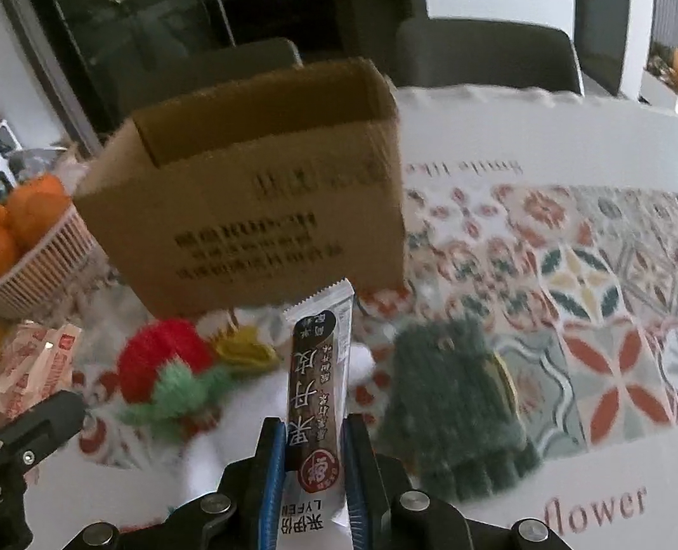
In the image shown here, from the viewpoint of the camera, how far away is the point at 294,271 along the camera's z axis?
0.989 feet

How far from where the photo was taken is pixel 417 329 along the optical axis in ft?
0.89

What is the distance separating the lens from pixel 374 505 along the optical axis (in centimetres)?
6.8

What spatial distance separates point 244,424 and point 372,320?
14.0 cm

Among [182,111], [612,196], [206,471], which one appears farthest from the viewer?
[612,196]

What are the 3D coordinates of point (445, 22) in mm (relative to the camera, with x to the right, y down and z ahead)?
(201, -472, 595)

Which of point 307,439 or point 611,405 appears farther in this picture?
point 611,405

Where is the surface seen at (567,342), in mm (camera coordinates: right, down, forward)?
(184, 48, 271)

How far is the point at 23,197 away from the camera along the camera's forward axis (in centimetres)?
37.4

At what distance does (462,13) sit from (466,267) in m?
1.29

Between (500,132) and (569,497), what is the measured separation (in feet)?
1.50

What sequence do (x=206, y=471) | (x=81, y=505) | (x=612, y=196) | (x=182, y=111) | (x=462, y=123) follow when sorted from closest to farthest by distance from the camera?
(x=206, y=471) → (x=81, y=505) → (x=182, y=111) → (x=612, y=196) → (x=462, y=123)

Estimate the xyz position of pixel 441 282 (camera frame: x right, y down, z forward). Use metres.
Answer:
(0.088, 0.005, 0.327)

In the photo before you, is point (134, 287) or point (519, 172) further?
point (519, 172)

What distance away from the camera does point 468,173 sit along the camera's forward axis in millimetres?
429

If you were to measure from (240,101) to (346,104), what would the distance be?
98mm

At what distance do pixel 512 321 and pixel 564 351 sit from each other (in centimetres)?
5.0

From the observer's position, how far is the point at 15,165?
4.313ft

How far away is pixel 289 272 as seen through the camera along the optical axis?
30.3cm

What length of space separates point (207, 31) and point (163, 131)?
4.227ft

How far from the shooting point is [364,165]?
0.765 ft

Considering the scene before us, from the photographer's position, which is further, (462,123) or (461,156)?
(462,123)

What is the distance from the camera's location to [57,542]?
0.20 m
